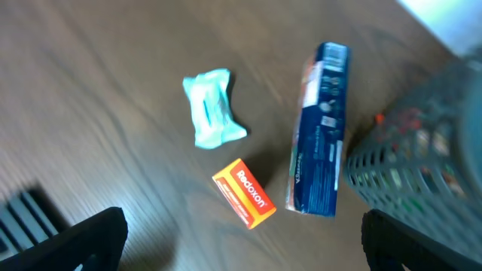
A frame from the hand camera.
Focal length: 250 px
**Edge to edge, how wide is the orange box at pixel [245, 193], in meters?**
0.038 meters

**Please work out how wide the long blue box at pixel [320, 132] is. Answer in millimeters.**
I'd put it at 72 millimeters.

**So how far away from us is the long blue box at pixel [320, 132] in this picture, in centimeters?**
The depth is 35.9 centimeters.

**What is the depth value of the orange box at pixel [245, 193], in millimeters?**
About 259 millimeters.

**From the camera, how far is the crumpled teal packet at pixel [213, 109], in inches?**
That's 15.0 inches.

